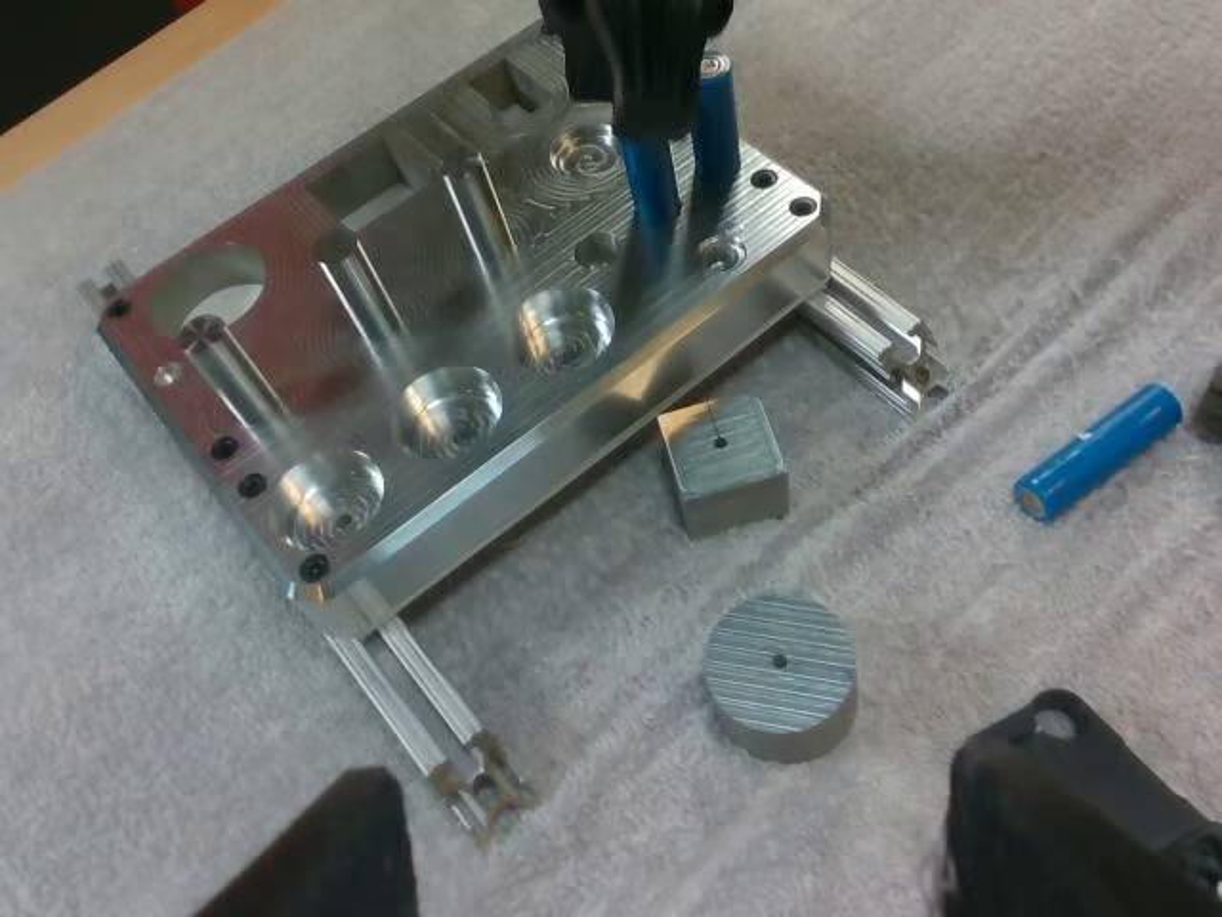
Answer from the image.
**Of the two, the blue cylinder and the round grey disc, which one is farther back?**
the blue cylinder

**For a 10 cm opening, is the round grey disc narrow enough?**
yes

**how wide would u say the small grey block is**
4.2 cm

